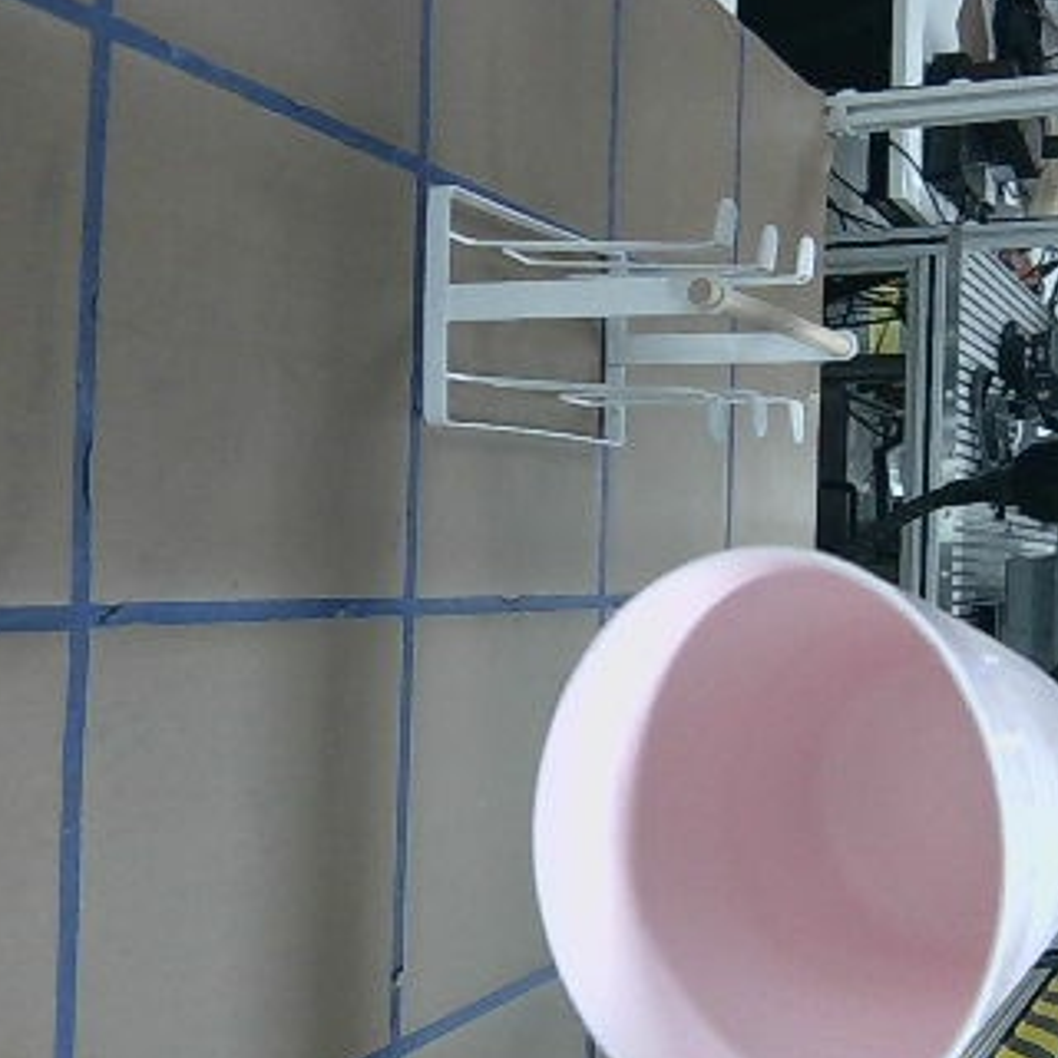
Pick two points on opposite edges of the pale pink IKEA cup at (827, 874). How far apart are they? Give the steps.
Physical span ≈ 10.9 cm
Edges: (552, 727), (1019, 976)
Span in the image = √((1019 − 552)² + (976 − 727)²) = 529 px
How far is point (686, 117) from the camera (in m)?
1.219
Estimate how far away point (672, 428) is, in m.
1.179
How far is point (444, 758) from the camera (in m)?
0.897
